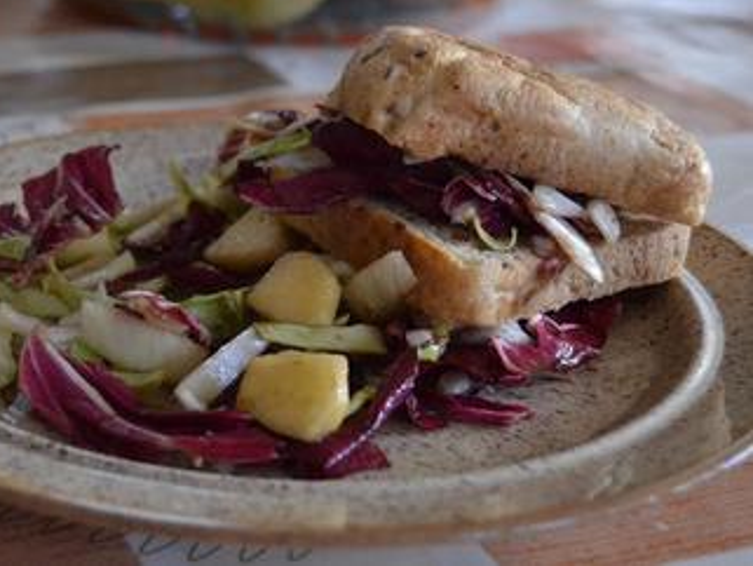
**Question:** Which has the lower depth value, the plate rim at <224, 527> or the sandwich?
**Answer:** the plate rim

**Question:** Has the apple chunk at <296, 393> got more than 400 millimetres of space between it and the camera? Reply YES or NO.
**Answer:** YES

**Question:** Say how far the plate rim at <224, 527> is from the apple chunk at <296, 393>. (Unit: millimetres)
**Answer:** 80 millimetres

**Question:** Could you estimate how far the spot at pixel <561, 231> is from the camera, in millimetres?
**Answer:** 687 millimetres

**Question:** How far into the scene is the spot at pixel <453, 142>, counting from the camera, in millimetres?
**Answer:** 688 millimetres

**Question:** Find the depth of the spot at pixel <322, 463>. (Unit: millimetres)
**Answer:** 611 millimetres

**Question:** Estimate how far from the lens the spot at pixel <634, 250> is. (Unit: millimetres)
**Answer:** 704 millimetres

**Question:** I need the actual distance from the sandwich at <489, 182> to the spot at pixel <561, 231>, not the on-screen one. (Unit: millimetres)
**Answer:** 25 millimetres

